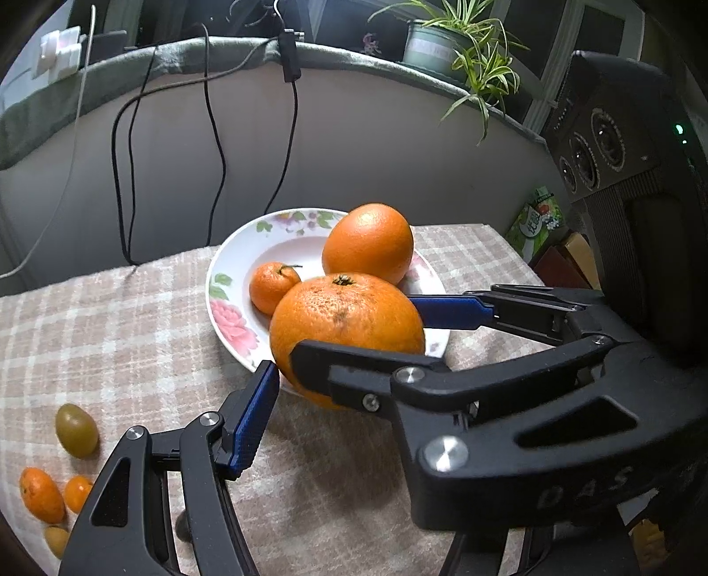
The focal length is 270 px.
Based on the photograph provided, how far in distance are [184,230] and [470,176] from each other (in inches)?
21.04

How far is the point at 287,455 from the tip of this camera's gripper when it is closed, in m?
0.07

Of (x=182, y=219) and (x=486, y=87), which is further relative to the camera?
(x=182, y=219)

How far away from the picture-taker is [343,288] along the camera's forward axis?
0.11 m

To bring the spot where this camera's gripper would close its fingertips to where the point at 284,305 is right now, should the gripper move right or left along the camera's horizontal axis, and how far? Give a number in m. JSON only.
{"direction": "left", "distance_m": 0.026}

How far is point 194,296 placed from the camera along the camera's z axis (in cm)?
19.0

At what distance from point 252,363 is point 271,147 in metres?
0.29

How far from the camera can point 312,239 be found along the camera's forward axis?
9.35 inches

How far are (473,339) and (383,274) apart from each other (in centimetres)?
11.2

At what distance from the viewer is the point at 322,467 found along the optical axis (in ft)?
0.44

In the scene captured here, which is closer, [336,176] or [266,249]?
[266,249]

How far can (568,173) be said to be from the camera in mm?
84

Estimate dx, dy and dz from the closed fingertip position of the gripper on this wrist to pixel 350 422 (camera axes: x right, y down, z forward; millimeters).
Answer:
(1, 46, 28)

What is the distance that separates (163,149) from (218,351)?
0.26 metres

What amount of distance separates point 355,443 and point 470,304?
0.11 m

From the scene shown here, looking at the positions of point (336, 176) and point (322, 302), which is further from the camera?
point (336, 176)

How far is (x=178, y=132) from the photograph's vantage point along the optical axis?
232mm

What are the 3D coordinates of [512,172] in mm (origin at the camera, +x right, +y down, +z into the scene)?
(393, -293, 521)

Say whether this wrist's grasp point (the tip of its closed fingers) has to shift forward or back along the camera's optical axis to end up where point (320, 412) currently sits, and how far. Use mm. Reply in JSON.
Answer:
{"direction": "forward", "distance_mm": 28}

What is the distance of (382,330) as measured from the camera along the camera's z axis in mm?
95

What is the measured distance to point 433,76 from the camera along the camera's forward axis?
0.33 m

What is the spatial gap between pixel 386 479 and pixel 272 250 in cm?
18.9

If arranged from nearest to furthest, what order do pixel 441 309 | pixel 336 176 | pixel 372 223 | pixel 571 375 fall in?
pixel 571 375 < pixel 441 309 < pixel 372 223 < pixel 336 176

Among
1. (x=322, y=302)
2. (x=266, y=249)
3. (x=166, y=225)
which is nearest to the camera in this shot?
(x=322, y=302)

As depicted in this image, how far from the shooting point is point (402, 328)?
10.0cm

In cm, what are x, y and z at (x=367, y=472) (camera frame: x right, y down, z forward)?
(1.1, 10.6, 13.8)

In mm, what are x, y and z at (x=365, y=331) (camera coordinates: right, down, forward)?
(6, 13, 93)
